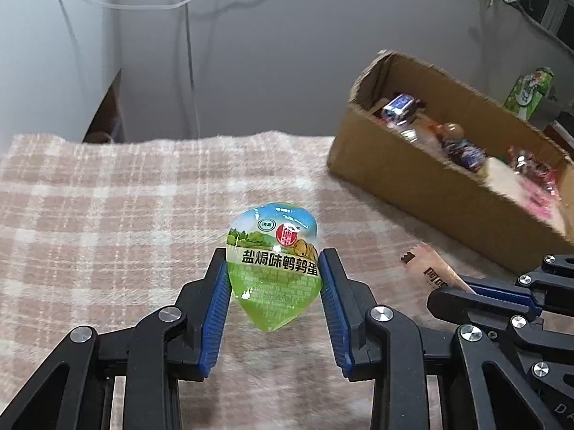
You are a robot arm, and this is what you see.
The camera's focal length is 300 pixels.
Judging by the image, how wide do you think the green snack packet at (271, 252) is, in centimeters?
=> 3.4
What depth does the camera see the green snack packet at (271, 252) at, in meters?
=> 0.109
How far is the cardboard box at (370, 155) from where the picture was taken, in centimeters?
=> 19.8
